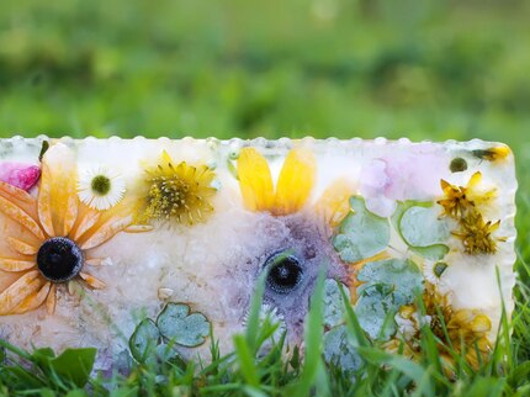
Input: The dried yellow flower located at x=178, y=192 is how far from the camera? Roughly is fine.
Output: 46 cm
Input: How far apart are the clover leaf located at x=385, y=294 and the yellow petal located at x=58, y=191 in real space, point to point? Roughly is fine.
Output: 13 cm
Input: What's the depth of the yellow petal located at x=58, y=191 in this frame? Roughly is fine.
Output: 47 cm
